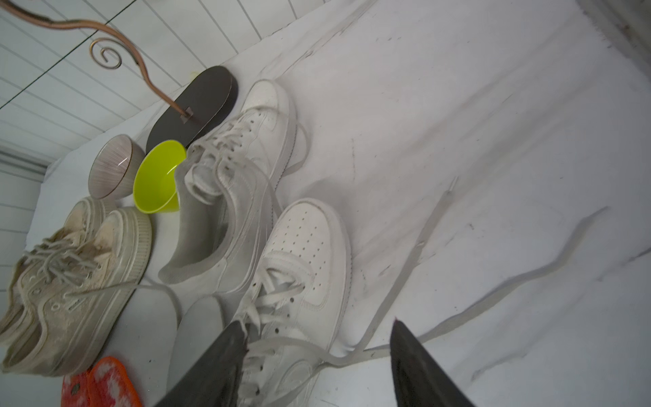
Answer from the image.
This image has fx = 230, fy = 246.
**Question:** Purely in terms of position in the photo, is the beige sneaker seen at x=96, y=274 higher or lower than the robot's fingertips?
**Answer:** higher

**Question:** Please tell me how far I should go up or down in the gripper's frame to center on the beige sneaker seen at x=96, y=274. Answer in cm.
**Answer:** down 15.5 centimetres

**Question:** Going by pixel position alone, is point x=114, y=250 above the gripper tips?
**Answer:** yes

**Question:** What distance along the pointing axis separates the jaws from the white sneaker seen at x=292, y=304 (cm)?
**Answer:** approx. 8.3 centimetres

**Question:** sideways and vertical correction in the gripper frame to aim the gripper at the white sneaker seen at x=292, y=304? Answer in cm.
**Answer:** left 2.3 centimetres, then down 7.9 centimetres

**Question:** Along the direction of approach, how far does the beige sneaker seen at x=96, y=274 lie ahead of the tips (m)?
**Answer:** approx. 0.197 metres

